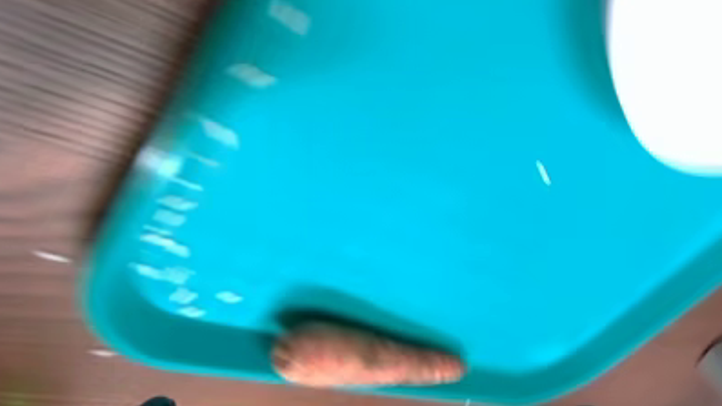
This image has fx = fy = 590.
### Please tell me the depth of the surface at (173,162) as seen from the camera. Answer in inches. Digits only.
7.0

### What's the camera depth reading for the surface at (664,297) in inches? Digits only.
12.9

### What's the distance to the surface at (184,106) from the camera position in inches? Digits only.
6.5

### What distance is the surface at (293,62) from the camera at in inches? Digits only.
6.6

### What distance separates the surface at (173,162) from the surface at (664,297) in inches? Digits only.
11.1

